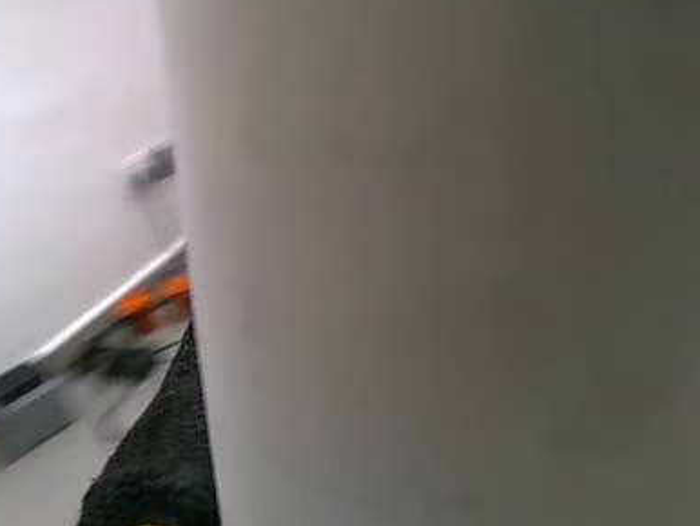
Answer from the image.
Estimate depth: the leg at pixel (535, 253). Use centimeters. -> 4.8 cm.
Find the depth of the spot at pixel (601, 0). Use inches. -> 1.7 in.
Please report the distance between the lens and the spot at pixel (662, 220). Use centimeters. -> 4.6 cm.
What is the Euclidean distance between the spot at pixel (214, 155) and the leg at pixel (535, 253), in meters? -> 0.024 m.
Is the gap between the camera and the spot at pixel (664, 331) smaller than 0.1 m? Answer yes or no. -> Yes.
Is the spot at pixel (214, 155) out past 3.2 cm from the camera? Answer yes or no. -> Yes.
